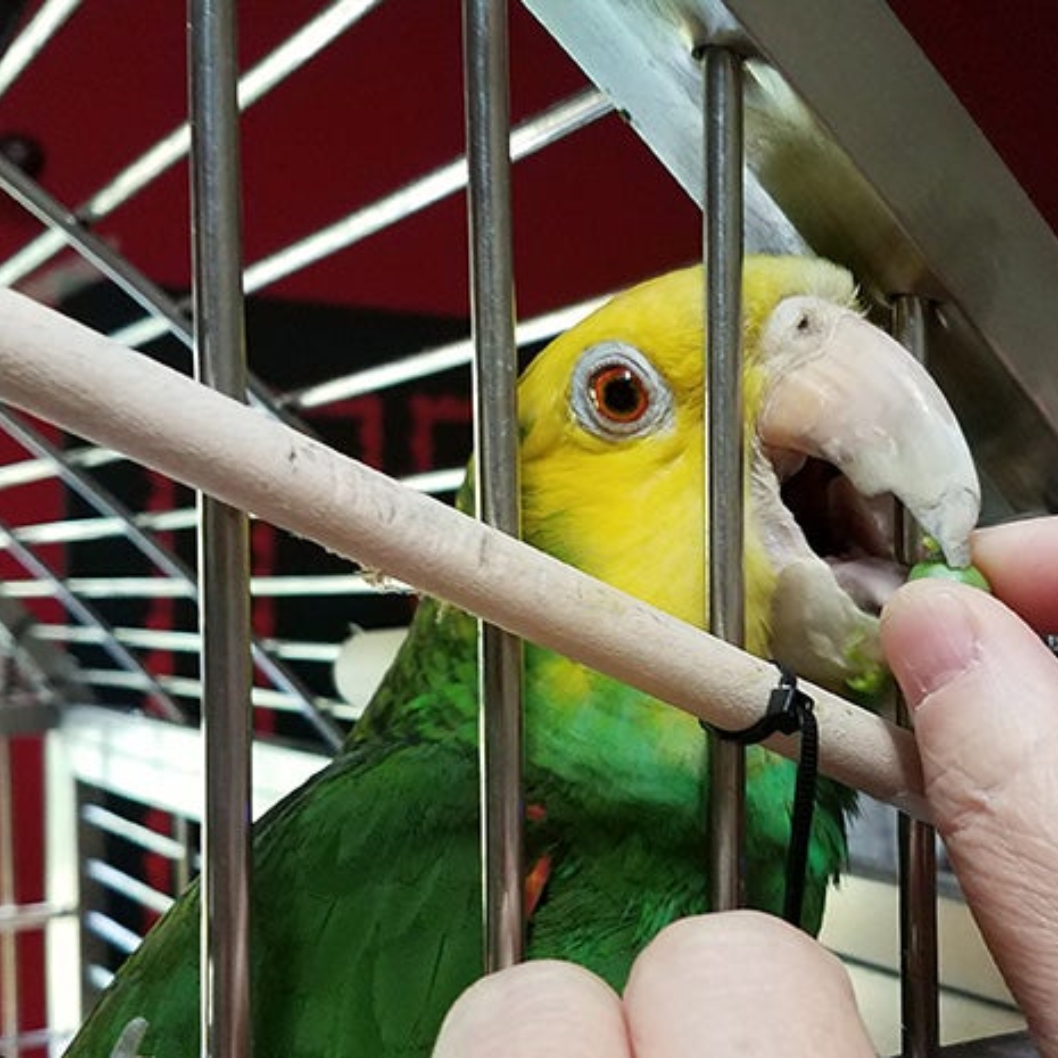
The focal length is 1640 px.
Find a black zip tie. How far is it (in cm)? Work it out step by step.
Position in the image: (802, 724)
Edge pixels: (779, 663), (799, 922)
Apparent size = sqrt((799 - 779)^2 + (922 - 663)^2) = 260 px
Physical size: about 3.4 cm
Depth = focal length * physical size / apparent size = 1640 * 3.4 / 260 = 21.4 cm
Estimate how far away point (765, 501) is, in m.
0.257
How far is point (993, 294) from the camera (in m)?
0.248
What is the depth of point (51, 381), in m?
0.173
